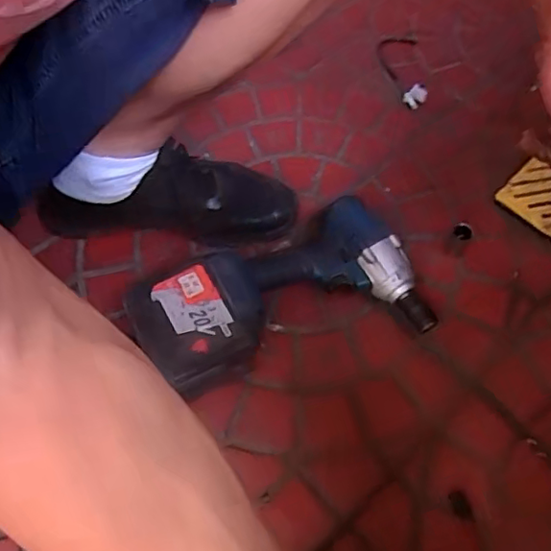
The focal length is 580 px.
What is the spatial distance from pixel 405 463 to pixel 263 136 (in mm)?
436

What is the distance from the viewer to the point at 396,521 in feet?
1.699

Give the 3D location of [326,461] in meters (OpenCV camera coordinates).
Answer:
(0.048, 0.174, 0.542)

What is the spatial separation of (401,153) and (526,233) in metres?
0.182

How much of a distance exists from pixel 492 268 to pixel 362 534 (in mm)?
321

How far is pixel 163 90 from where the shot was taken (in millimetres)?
451

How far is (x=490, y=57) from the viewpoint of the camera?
0.795 meters

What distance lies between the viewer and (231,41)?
1.345 ft

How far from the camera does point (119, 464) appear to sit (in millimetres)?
272

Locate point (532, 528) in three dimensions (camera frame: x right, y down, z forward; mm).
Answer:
(226, 223, 507)

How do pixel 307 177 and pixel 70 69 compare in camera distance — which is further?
pixel 307 177

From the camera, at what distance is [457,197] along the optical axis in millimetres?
690

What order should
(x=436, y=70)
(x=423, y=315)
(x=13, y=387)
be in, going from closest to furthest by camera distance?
(x=13, y=387) < (x=423, y=315) < (x=436, y=70)

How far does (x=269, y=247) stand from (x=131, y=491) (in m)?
0.414

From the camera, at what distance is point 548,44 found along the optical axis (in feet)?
1.484

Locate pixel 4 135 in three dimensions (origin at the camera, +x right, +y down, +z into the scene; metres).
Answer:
(-0.216, -0.111, 0.461)

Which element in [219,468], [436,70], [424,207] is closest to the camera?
[219,468]

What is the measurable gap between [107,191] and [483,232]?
0.419 m

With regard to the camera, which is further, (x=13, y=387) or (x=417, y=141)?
(x=417, y=141)

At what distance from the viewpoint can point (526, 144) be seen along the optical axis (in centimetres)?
53.1

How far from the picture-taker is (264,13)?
0.397 metres

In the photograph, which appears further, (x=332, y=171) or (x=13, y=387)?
(x=332, y=171)

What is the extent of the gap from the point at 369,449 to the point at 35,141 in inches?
15.87
